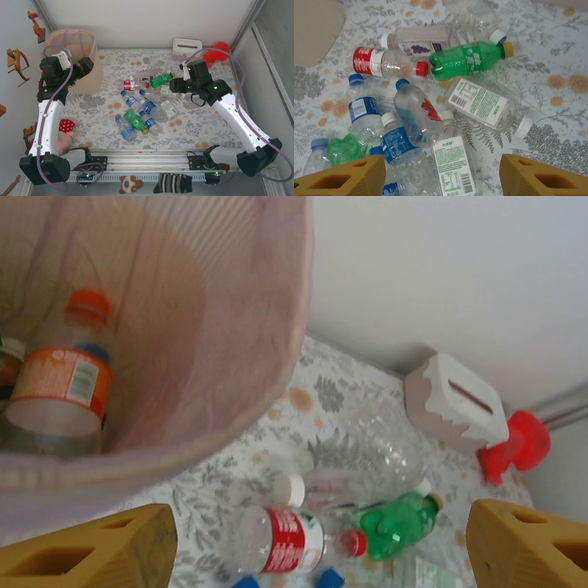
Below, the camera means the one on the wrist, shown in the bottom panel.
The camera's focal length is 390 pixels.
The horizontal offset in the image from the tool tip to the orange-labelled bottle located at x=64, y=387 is 17 cm left.
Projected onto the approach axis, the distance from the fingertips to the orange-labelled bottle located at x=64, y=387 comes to 16 cm.
